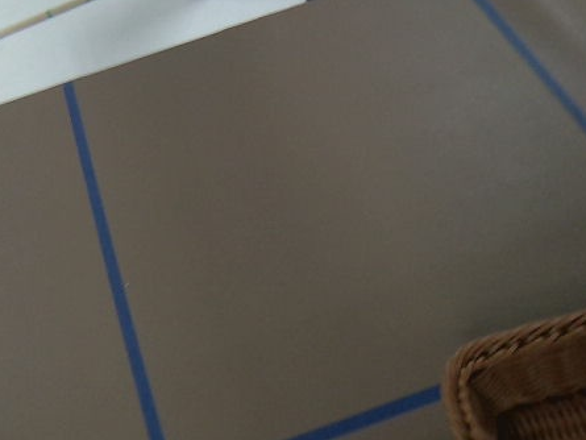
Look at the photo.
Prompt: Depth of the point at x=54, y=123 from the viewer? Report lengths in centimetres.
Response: 58.8

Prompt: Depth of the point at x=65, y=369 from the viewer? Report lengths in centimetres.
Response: 45.1

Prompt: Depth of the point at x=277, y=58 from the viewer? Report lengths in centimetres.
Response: 61.4

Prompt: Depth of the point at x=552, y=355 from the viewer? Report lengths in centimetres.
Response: 38.9

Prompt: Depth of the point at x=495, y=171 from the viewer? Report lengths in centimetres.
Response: 52.4

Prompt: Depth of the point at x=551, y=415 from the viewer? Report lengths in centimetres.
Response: 40.5

